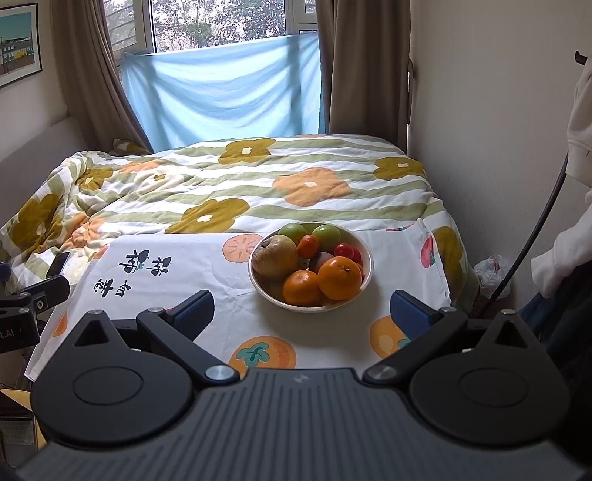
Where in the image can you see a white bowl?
[368,270]

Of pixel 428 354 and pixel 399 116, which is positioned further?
pixel 399 116

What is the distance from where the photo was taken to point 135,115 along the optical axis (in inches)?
60.83

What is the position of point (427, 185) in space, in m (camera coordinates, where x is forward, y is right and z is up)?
(0.961, 0.487, 0.158)

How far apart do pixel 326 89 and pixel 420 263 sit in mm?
1342

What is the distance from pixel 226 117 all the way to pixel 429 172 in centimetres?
125.7

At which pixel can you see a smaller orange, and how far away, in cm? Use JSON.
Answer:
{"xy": [302, 288], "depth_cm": 37.6}

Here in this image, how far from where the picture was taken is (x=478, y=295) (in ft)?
2.466

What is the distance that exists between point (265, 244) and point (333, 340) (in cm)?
18.0

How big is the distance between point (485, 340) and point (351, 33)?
1558 millimetres

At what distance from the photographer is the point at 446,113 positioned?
3.377ft

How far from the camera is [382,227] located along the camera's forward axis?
822 millimetres

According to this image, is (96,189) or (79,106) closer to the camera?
(96,189)

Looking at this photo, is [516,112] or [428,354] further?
[516,112]

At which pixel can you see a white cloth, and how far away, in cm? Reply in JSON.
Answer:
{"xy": [207, 266], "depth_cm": 48.3}

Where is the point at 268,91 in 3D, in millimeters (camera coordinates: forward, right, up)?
(1560, -191, 838)

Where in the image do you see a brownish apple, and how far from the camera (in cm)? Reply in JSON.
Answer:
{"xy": [276, 256], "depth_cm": 40.3}

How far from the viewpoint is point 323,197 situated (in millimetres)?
986

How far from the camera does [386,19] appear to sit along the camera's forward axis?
1121 millimetres

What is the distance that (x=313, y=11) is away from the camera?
1262mm

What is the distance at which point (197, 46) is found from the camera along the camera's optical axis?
1.359 meters

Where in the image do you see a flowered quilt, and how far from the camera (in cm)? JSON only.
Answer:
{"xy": [259, 185], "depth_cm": 106.3}
